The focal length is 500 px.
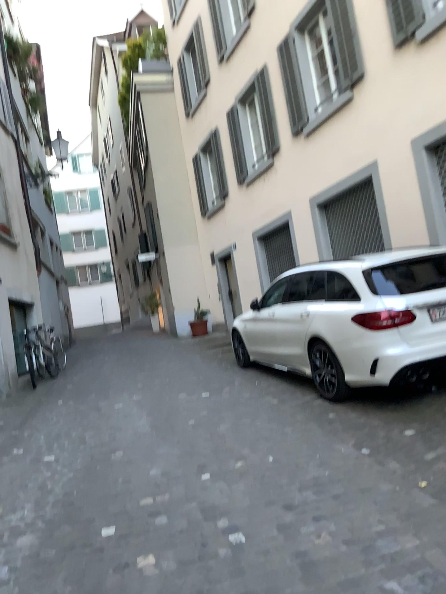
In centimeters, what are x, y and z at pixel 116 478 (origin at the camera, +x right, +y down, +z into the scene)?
(-81, 143, 379)

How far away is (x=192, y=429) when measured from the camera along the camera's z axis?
4.85m

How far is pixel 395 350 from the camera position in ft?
14.0

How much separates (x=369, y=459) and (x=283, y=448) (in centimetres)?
73

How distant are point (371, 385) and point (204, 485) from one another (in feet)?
6.11

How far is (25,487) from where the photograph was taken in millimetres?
3834

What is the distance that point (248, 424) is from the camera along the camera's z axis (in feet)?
15.7

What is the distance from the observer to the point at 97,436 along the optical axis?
4.98 m

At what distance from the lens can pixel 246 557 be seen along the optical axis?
248 centimetres

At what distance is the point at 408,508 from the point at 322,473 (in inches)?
29.0

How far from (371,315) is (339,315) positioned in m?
0.42

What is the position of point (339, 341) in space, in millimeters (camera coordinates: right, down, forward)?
(1118, 483, 4727)

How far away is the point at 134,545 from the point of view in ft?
8.98

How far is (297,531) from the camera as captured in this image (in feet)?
8.77

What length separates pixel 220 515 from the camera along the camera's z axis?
297cm

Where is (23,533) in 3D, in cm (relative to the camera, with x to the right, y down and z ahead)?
(-122, 150, 305)
